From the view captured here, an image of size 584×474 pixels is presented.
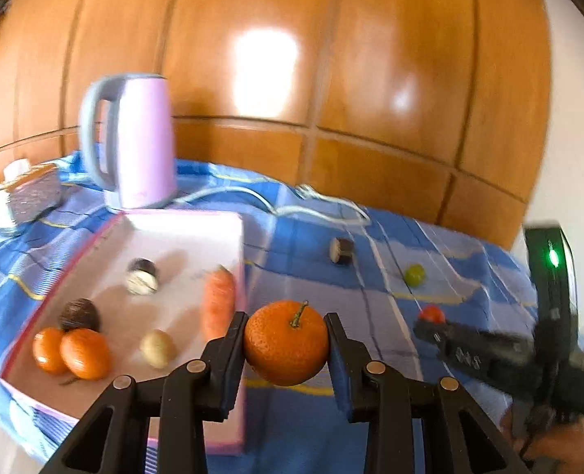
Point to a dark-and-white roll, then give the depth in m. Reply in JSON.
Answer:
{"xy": [142, 276], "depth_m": 0.205}

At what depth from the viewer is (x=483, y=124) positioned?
18.89 inches

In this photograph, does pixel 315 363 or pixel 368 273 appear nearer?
pixel 315 363

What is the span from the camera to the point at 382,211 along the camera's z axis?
22.20 inches

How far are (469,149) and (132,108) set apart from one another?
74.7 cm

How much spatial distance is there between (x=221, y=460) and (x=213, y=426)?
2.5 centimetres

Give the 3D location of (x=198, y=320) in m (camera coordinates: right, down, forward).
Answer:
(-0.082, 0.073, 0.202)

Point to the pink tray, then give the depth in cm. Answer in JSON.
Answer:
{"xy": [189, 222], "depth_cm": 33.4}

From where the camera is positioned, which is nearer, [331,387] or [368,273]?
[331,387]

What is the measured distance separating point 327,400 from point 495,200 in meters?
0.760

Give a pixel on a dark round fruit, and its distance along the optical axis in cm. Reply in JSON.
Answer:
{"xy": [80, 314], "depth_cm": 14.4}

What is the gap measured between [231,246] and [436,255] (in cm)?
38.2

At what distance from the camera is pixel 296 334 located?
9.5 centimetres

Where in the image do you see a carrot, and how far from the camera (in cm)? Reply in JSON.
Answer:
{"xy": [218, 301], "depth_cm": 19.4}

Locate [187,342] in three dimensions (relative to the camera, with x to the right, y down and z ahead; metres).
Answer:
(-0.084, 0.085, 0.179)

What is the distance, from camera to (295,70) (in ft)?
1.522

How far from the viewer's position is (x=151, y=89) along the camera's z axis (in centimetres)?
30.3

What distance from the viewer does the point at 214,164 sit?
1.776 feet

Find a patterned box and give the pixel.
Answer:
(28, 193)

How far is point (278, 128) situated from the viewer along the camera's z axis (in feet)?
1.729

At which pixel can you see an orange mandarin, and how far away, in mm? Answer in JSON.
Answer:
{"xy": [285, 342], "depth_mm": 92}

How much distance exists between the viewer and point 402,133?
1.696 feet

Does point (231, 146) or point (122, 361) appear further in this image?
point (231, 146)
